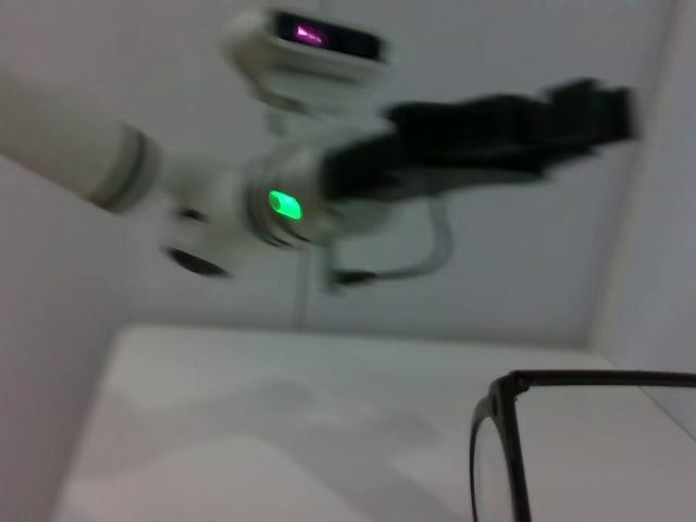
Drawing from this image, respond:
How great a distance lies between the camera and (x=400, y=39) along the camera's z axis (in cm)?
65.6

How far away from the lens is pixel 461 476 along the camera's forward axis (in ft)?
1.839

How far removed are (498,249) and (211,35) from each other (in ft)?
1.289

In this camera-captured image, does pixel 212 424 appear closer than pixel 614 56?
Yes

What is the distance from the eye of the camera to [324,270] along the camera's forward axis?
0.735 metres

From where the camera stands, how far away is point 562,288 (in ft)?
2.674

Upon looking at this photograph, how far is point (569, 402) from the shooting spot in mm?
692

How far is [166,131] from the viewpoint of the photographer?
2.127ft

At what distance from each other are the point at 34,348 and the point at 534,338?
582mm

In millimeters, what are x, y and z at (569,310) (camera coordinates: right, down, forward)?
(268, 59, 830)

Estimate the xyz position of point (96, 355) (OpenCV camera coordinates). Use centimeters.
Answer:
(-28.7, 10.2, 73.6)

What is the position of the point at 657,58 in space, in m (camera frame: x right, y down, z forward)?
(0.318, -0.216, 0.700)

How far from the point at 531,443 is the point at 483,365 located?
5.14 inches

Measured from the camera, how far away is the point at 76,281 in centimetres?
70.3

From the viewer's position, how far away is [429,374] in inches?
27.62

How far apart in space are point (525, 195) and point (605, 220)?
0.347ft

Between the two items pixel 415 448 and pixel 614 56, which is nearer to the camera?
pixel 415 448

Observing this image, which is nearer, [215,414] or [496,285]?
[215,414]

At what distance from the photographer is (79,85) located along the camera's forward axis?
616mm

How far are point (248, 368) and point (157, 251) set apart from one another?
164mm

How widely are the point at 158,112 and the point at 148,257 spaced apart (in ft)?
0.517
